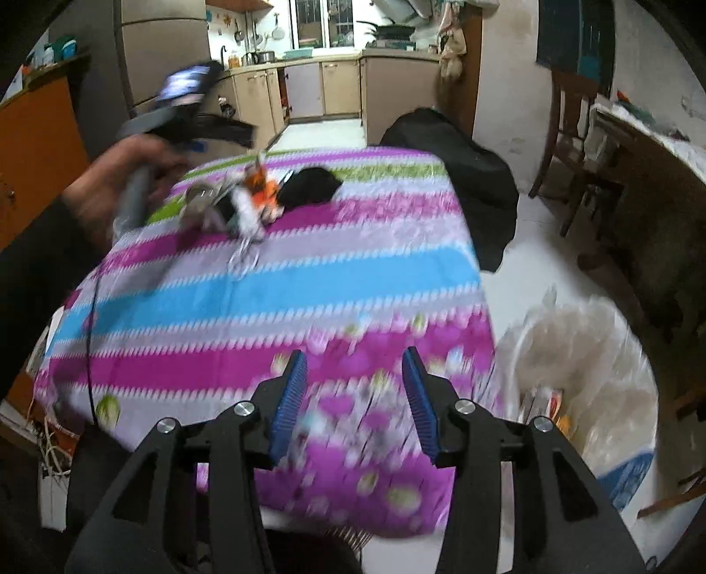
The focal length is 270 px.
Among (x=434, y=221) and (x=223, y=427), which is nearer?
(x=223, y=427)

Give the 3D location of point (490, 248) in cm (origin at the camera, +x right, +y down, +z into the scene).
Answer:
(56.4, -17.8, 102.6)

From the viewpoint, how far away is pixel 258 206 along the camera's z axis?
0.31 m

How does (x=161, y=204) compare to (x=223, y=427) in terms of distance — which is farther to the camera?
(x=161, y=204)

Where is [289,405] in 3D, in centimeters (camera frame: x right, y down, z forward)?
(-2.5, 4.2, 9.3)

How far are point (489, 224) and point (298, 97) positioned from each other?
2673mm

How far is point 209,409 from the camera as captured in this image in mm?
176

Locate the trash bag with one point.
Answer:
(586, 367)

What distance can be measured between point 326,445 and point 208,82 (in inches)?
14.20

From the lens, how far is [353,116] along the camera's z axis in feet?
8.79

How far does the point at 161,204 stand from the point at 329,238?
0.20m

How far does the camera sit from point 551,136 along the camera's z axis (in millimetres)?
1095

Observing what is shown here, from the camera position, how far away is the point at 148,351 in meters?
0.21

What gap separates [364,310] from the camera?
236 millimetres

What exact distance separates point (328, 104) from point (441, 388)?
3.30 metres

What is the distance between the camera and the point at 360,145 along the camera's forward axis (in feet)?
6.64

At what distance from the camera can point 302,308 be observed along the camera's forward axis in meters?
0.24

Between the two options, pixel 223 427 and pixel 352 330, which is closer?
pixel 223 427
